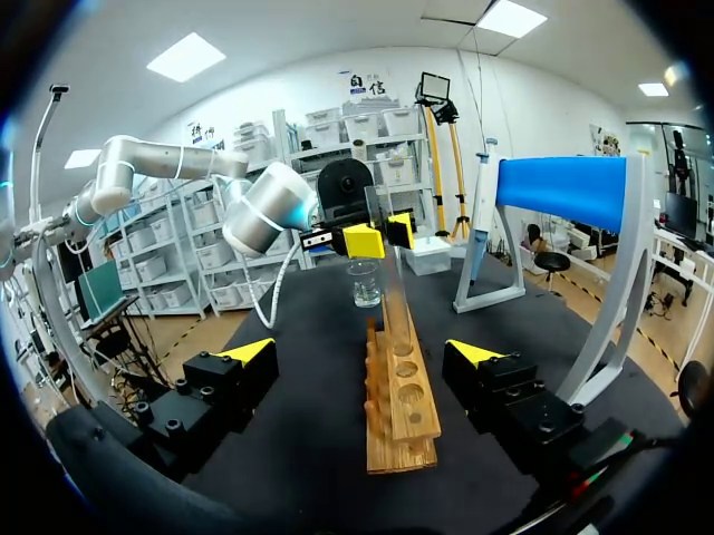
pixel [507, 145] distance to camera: 83.8 inches.
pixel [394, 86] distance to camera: 77.1 inches.
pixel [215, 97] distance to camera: 74.5 inches.
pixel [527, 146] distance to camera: 83.2 inches.
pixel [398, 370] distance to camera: 8.0 inches.
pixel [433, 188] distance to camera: 70.1 inches.
